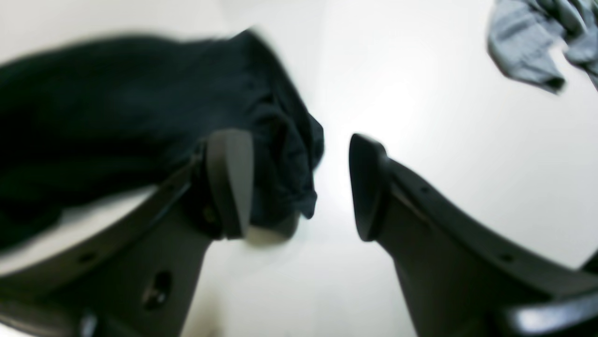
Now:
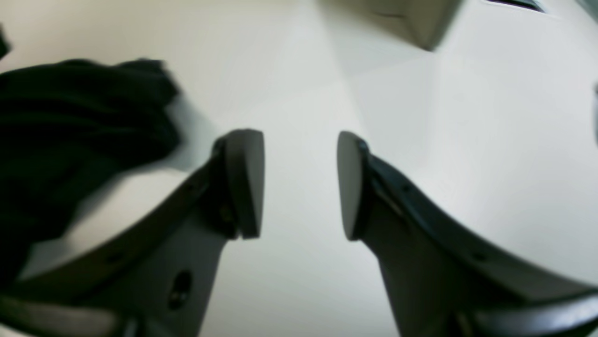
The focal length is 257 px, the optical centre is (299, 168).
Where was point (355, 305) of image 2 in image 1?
[250, 253]
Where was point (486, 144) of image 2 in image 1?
[375, 70]
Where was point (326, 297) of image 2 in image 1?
[221, 253]
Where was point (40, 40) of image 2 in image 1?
out of view
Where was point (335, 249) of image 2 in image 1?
hidden
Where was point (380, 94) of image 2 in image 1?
[265, 33]
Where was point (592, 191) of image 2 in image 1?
[470, 98]
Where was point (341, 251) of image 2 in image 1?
hidden
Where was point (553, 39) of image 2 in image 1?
out of view
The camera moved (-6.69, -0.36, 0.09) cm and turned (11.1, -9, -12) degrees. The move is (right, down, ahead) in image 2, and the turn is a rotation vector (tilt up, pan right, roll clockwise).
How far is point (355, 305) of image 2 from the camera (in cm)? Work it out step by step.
Same point in image 1: (250, 253)
Lens distortion: small
With the camera's turn undone = (250, 253) rotated by (-11.1, 9, 12) degrees = (266, 301)
Parallax in x = 266 − 355 = -89 px
Pixels from centre = 266 − 299 = -33 px
Depth = (focal length × move right − pixels from centre × move ahead) ÷ parallax = (257 × (-6.69) − (-33) × 0.09) ÷ (-89) = (-1719.33 − (-2.97)) ÷ (-89) = -1716.36 ÷ (-89) = 19.3 cm
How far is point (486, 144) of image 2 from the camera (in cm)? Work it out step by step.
Same point in image 1: (375, 70)
Lens distortion: small
With the camera's turn undone = (375, 70) rotated by (-11.1, 9, 12) degrees = (431, 141)
Parallax in x = 431 − 486 = -55 px
Pixels from centre = 431 − 299 = 132 px
Depth = (focal length × move right − pixels from centre × move ahead) ÷ parallax = (257 × (-6.69) − 132 × 0.09) ÷ (-55) = (-1719.33 − 11.88) ÷ (-55) = -1731.21 ÷ (-55) = 31.5 cm
